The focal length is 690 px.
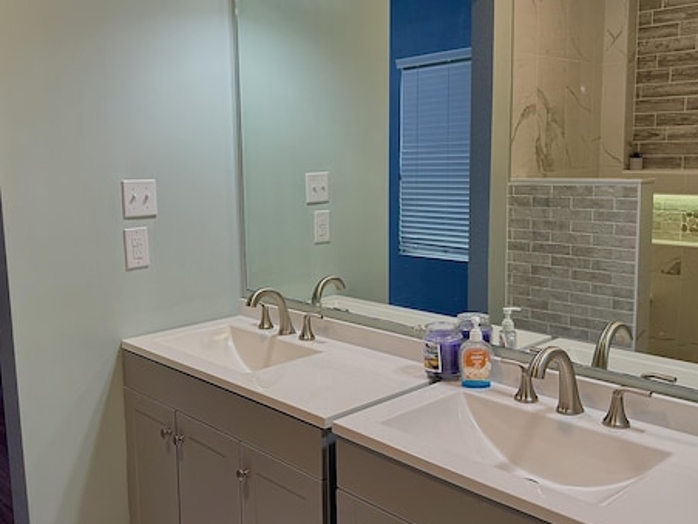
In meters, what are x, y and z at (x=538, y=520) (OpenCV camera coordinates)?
(0.30, 0.41, 1.13)

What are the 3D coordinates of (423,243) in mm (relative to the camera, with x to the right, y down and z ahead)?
(216, -55, 2036)

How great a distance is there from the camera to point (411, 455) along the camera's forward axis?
130 cm

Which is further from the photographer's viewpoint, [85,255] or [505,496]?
[85,255]

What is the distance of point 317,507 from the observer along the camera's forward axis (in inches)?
59.7

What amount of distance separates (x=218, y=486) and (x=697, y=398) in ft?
3.75

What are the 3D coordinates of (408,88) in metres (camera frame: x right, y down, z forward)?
(0.17, -0.51, 2.04)

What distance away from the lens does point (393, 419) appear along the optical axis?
148 centimetres

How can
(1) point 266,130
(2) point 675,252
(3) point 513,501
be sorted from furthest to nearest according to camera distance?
(1) point 266,130
(2) point 675,252
(3) point 513,501

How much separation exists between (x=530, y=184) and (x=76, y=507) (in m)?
1.62

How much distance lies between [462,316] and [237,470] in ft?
2.28

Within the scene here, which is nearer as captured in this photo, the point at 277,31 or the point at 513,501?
the point at 513,501

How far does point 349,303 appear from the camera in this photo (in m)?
2.19

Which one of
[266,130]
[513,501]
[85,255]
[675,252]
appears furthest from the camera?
[266,130]

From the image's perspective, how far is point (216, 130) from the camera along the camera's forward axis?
7.53 ft

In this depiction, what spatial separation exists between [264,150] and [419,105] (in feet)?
2.02

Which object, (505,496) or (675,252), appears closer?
(505,496)

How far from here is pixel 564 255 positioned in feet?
5.66

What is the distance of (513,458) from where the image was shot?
151cm

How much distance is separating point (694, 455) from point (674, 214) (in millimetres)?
484

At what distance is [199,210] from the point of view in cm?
228

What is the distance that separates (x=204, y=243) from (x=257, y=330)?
349mm

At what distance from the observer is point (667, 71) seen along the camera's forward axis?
1478 millimetres
